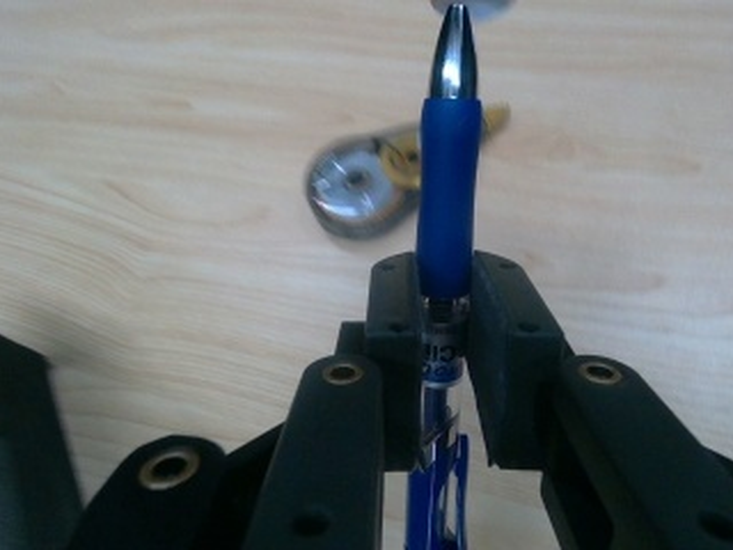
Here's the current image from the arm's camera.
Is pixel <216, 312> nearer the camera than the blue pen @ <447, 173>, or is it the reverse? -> The blue pen @ <447, 173> is in front.
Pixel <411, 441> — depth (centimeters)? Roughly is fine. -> It's about 8 cm away.
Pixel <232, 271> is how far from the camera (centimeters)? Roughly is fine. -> It's 23 cm away.
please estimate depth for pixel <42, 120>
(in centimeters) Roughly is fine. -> 31 cm.
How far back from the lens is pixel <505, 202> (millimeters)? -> I'd say 219 mm.
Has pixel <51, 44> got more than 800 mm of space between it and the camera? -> No
